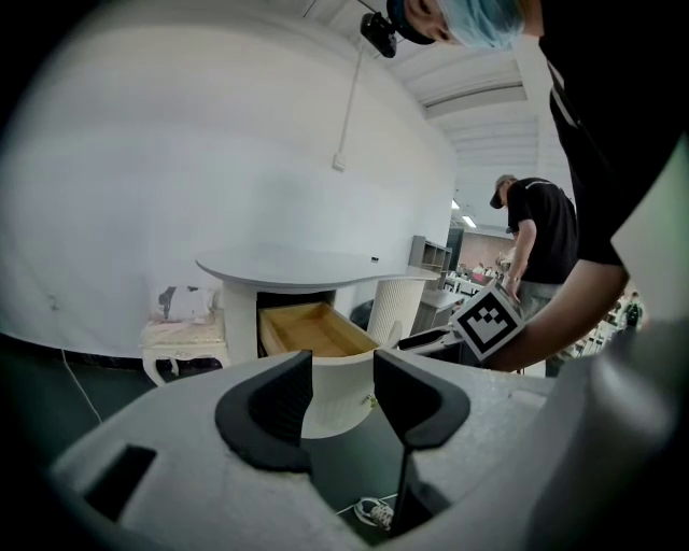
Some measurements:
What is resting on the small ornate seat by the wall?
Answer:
A cushion
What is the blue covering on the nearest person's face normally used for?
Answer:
Covering the nose and mouth to limit germs
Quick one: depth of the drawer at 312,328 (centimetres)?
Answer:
51.8
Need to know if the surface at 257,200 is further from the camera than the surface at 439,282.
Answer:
No
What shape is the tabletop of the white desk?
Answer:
It has a smooth, curved outline with rounded edges.
